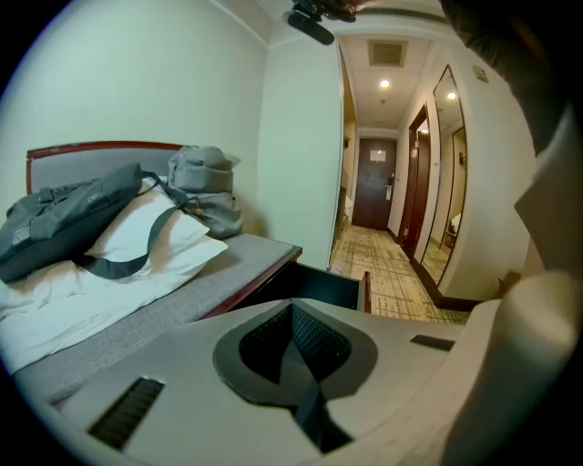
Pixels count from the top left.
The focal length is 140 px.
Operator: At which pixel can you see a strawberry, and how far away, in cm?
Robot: not in this picture
Operator: Does the photo show a grey backpack? True or false?
Robot: true
Operator: how far away is pixel <324, 159> from the camera in this shot
Use cm.
Robot: approx. 83.2 centimeters
Operator: Point to the drawer, then give the depth in cm.
Robot: <319, 283>, 49.7 centimeters
Operator: Who's closer to the camera, pixel <262, 335> or pixel <399, 310>?
Robot: pixel <262, 335>
